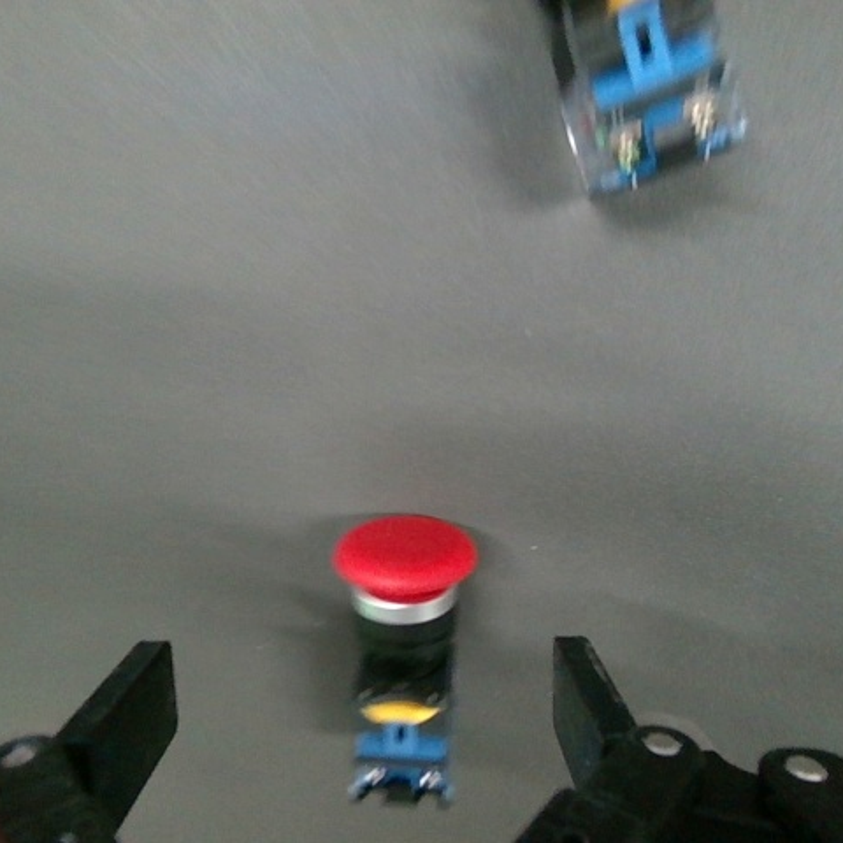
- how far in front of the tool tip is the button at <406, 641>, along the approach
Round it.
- 1 in
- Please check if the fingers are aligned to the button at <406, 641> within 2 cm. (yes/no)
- yes
